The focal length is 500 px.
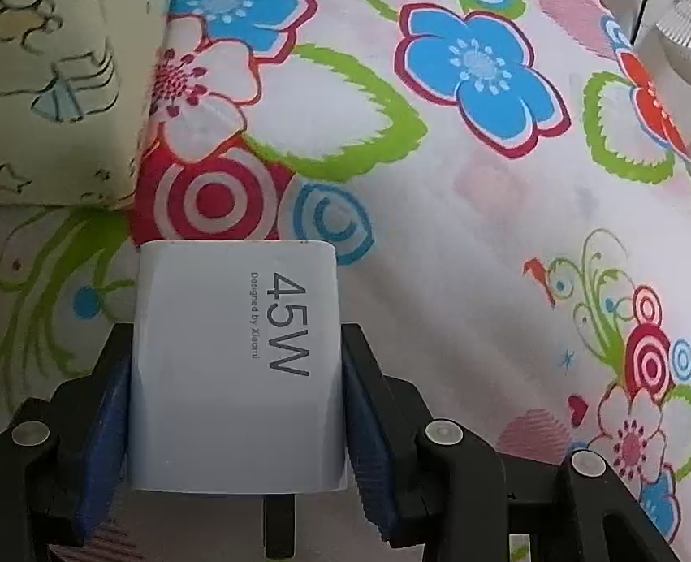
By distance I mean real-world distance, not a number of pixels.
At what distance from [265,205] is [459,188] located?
67 mm

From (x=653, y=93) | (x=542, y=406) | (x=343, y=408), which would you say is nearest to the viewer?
(x=343, y=408)

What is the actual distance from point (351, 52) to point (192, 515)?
0.168 m

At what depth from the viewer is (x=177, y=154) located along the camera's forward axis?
149mm

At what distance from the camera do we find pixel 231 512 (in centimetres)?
11.9

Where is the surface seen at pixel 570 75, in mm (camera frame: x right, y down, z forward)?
(112, -91, 208)

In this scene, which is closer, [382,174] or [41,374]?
[41,374]

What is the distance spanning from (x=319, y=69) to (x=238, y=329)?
11.4 cm

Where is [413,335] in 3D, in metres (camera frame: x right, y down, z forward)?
(0.020, 0.016, 0.146)

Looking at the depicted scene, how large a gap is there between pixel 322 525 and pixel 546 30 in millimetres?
236

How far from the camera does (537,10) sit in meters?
0.223

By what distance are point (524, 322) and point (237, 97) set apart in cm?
12.3

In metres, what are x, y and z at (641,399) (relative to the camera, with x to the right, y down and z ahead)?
(0.109, 0.046, 0.156)

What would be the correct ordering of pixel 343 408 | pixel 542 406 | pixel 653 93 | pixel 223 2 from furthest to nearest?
1. pixel 653 93
2. pixel 223 2
3. pixel 542 406
4. pixel 343 408

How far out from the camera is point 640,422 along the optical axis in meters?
0.153

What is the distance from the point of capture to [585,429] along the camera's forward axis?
148mm

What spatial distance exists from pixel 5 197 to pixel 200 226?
0.060 m

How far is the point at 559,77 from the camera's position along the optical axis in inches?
8.07

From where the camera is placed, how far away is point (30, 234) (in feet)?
0.423

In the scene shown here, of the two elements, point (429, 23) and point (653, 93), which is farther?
point (653, 93)

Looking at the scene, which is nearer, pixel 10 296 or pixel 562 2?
pixel 10 296

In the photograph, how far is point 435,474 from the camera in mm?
79

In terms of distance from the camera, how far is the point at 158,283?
4.04 inches
